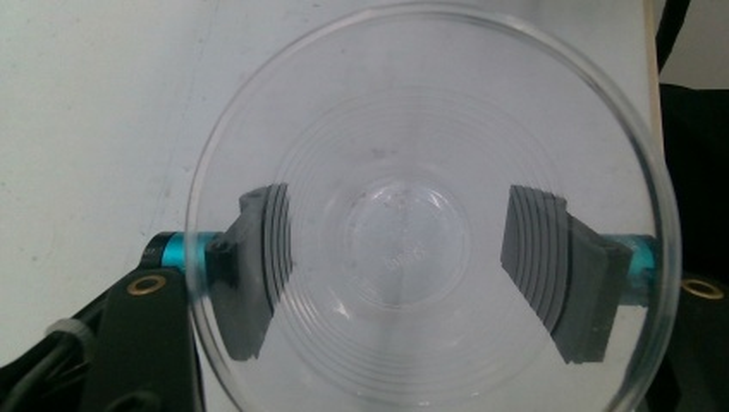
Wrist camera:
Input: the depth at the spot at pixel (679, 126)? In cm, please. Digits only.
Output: 32.0
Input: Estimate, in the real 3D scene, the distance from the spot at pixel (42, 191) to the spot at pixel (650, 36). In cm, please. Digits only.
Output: 41.8
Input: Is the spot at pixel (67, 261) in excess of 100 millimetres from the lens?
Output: yes
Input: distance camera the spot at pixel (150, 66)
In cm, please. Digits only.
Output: 26.9
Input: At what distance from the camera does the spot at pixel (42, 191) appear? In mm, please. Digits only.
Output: 247
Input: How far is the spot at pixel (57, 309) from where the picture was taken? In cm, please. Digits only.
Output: 22.4
